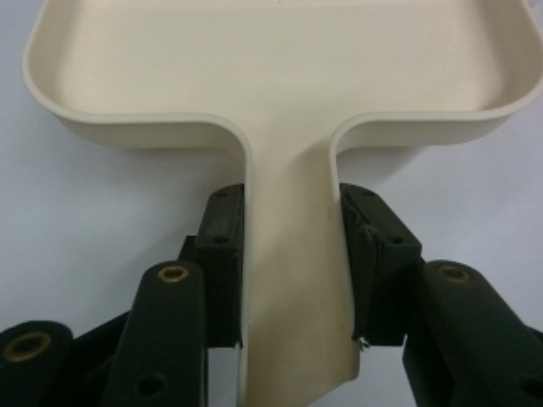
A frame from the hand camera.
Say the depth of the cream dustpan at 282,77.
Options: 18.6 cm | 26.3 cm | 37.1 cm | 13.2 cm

13.2 cm

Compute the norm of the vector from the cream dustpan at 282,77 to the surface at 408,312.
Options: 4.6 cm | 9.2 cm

9.2 cm

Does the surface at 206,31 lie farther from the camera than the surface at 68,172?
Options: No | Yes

No

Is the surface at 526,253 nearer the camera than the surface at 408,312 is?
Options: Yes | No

No

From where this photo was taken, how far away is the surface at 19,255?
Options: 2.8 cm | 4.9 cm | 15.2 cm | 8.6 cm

15.2 cm

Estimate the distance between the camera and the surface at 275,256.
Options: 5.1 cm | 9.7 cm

9.7 cm

